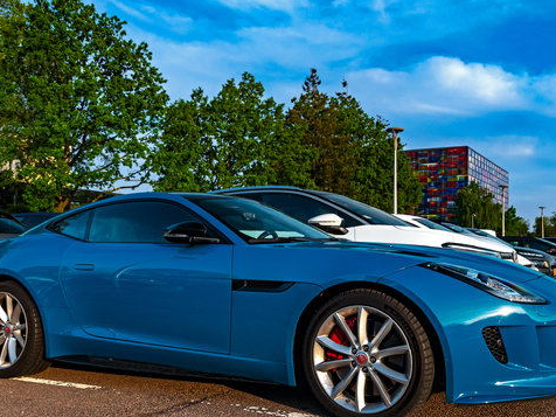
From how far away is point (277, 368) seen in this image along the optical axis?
3466 mm

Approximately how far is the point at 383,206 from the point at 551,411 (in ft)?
128

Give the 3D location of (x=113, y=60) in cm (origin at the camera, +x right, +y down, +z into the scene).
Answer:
(-675, -610, 2489)

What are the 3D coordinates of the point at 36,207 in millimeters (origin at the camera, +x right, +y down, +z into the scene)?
(-9094, -41, 22683)

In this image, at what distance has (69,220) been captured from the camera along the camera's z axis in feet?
15.4

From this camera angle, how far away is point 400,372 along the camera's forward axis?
321cm

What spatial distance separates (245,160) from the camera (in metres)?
31.9

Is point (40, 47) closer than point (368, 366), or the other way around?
point (368, 366)

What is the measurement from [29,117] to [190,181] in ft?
23.3

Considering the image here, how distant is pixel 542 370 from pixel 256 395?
180cm

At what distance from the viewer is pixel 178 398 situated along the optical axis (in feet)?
12.8

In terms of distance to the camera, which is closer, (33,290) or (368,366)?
(368,366)

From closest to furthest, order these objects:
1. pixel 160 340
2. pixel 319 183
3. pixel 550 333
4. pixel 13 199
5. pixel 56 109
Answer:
pixel 550 333 < pixel 160 340 < pixel 56 109 < pixel 13 199 < pixel 319 183

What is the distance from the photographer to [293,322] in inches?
134

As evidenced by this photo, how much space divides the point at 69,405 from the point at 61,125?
2025cm

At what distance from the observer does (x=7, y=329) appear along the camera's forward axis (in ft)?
14.9

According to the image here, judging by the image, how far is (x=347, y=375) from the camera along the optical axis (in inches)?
131

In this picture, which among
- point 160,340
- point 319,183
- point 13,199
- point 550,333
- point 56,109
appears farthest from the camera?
point 319,183

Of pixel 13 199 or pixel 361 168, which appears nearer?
pixel 13 199

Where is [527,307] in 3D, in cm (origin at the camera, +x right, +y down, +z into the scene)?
(131, 52, 314)

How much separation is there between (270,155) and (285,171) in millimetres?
1626

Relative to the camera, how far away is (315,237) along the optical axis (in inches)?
166

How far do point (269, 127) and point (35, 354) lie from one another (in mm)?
29659
